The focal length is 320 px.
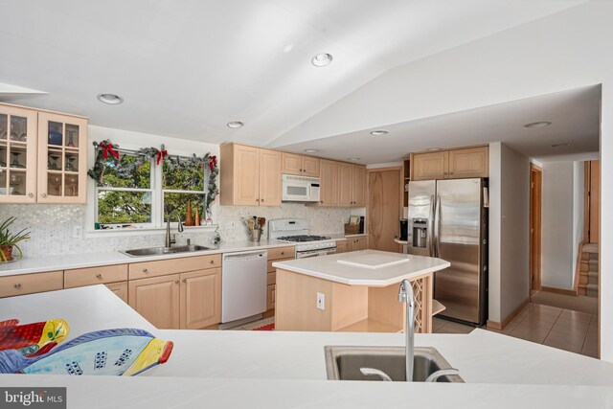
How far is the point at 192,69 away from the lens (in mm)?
2490

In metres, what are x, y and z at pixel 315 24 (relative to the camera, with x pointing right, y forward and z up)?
(0.06, 2.18, 1.23)

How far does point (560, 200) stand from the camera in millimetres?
5285

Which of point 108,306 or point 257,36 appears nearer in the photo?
point 108,306

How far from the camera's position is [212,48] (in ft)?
7.52

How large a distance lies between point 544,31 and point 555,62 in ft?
0.75

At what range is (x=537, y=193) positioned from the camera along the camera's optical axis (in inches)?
213

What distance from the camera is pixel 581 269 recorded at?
5496mm

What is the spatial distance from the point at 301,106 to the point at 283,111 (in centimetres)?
21

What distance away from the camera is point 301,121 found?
144 inches

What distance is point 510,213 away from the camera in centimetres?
400

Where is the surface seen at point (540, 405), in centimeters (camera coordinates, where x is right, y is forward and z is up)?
(31, 42, -27)

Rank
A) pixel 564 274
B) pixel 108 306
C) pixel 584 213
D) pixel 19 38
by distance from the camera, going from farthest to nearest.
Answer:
pixel 584 213 > pixel 564 274 > pixel 19 38 > pixel 108 306

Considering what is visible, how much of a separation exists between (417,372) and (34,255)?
3.30 metres

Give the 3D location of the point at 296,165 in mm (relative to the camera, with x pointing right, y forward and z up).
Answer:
(-144, 4578, 563)

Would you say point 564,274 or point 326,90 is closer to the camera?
point 326,90

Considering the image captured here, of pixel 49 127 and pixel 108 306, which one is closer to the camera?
pixel 108 306

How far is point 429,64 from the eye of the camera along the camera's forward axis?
102 inches

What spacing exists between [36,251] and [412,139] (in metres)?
3.80

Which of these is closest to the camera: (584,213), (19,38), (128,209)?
(19,38)

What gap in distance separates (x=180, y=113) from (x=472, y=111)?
8.55ft

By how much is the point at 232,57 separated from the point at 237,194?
1.79 m

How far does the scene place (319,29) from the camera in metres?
2.24
